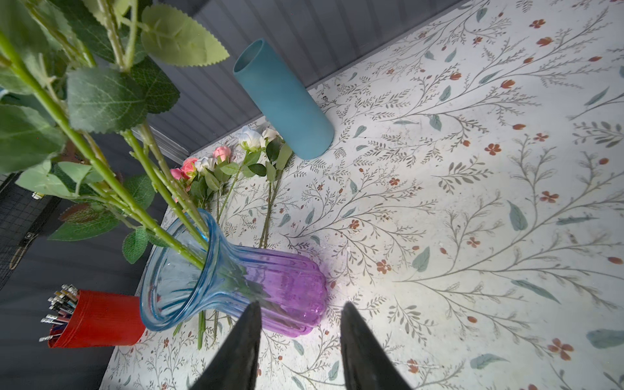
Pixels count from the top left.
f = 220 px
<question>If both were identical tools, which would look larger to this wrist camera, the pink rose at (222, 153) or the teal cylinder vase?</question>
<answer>The teal cylinder vase.</answer>
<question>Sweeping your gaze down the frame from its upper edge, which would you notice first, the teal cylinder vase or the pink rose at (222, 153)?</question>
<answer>The teal cylinder vase.</answer>
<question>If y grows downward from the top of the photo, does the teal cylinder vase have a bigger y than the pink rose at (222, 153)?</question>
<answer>No.</answer>
